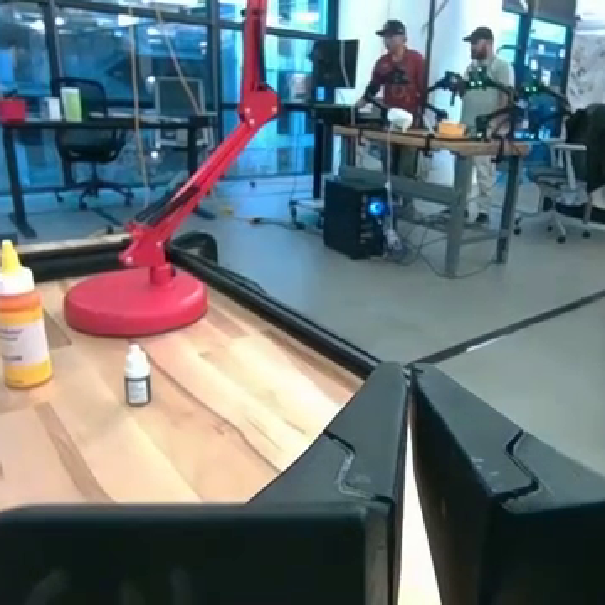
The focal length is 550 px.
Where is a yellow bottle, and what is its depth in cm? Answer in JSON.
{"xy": [15, 301], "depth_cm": 42.7}
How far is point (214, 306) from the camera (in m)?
0.632
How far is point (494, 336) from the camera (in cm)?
239.0
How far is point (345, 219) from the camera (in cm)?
341.6
